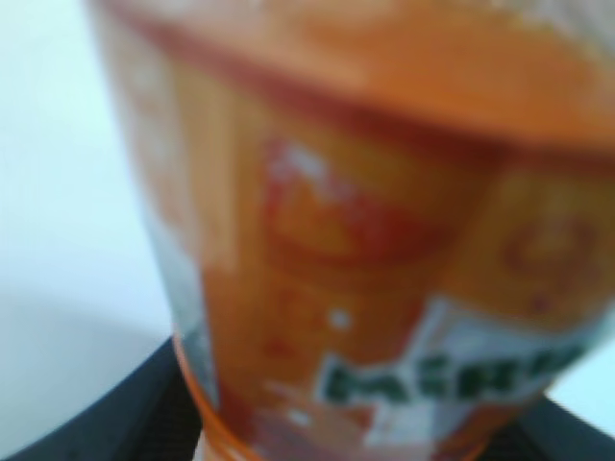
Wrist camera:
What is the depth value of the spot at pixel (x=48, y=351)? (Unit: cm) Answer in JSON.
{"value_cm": 17.8}
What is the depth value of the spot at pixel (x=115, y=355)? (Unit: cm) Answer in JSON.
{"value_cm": 18.0}
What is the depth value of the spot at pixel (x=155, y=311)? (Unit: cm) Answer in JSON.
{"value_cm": 19.4}
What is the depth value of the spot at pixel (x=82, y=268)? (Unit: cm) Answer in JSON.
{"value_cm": 20.3}
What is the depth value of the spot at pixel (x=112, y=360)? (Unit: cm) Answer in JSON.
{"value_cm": 17.9}
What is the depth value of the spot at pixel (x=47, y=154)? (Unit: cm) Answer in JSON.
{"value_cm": 24.4}
